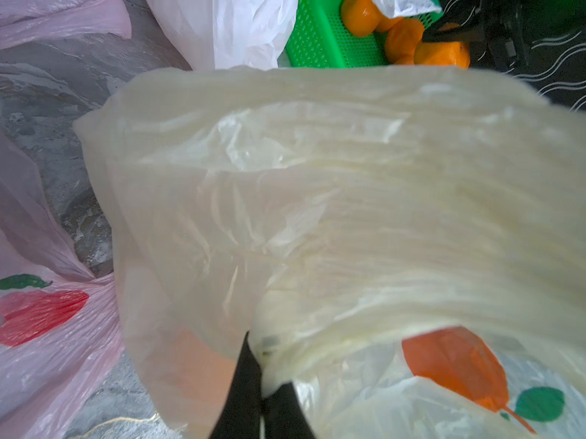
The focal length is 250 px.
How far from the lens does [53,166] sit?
187 mm

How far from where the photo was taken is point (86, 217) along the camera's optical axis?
0.642 ft

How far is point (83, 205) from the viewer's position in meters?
0.20

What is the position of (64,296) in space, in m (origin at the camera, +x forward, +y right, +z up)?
(0.175, -0.178, -0.056)

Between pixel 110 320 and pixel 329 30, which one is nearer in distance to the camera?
pixel 110 320

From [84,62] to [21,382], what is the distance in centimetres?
25.7

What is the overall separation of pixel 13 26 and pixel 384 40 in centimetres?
59.2

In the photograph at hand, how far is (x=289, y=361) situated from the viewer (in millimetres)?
81

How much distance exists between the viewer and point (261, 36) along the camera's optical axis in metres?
0.21

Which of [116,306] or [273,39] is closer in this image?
[116,306]

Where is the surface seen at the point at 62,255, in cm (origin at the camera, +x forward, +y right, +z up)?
(18.2, -18.8, -2.7)

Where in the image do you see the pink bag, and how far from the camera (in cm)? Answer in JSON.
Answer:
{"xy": [14, 304], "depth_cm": 15.6}

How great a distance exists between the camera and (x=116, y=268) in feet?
0.66

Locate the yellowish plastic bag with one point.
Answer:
(337, 190)

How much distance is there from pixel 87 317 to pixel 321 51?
13.63 inches

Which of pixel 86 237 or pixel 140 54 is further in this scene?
pixel 140 54

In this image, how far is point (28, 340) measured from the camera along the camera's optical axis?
0.16 meters

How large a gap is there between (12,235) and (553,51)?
85.1cm

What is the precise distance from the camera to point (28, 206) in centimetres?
17.3
